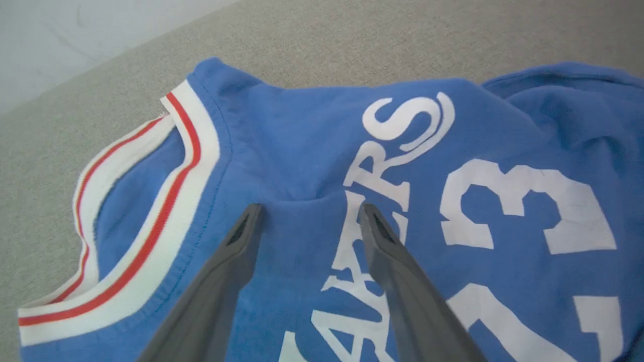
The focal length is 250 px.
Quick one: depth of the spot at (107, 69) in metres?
approx. 0.23 m
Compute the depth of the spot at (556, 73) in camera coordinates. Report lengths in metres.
approx. 0.15 m
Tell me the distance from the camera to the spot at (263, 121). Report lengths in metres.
approx. 0.15 m
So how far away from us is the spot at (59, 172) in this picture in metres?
approx. 0.17 m
